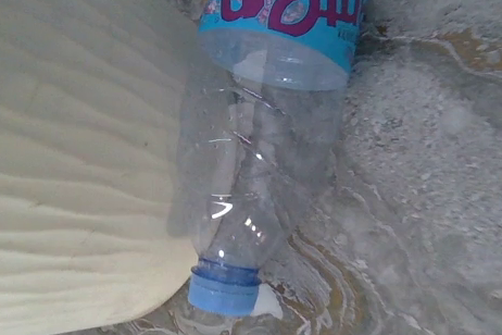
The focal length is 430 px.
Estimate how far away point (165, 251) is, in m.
0.219
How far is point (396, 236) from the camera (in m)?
0.188
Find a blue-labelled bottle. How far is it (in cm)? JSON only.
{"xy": [279, 26], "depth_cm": 15.9}
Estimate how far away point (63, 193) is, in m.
0.159
